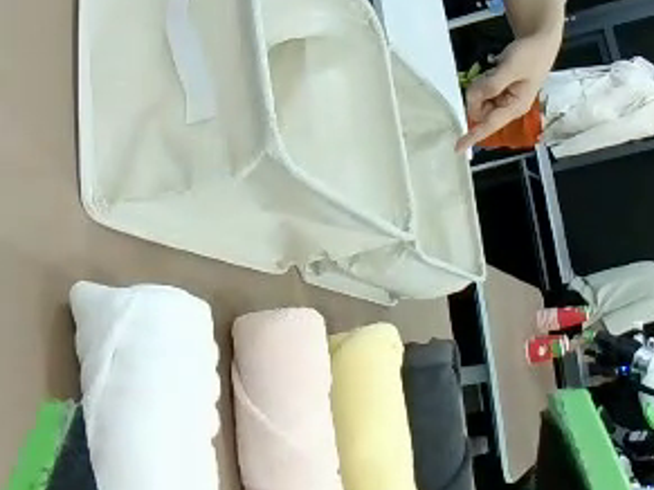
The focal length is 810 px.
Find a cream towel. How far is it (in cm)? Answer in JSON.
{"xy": [284, 356], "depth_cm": 57.8}
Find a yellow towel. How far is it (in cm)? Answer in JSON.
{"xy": [367, 396], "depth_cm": 70.7}
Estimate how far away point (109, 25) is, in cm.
51.6
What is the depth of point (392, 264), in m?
0.772
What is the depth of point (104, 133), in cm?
49.8
